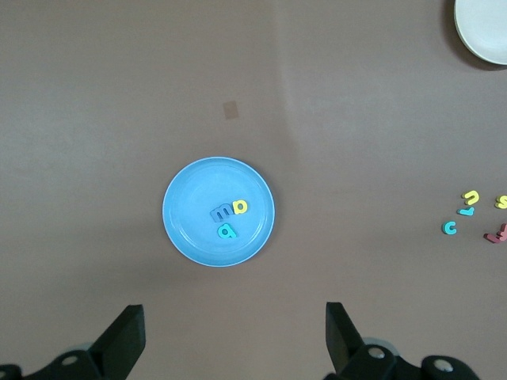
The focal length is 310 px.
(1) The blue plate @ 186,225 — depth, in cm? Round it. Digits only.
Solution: 56
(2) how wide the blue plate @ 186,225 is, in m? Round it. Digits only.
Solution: 0.20
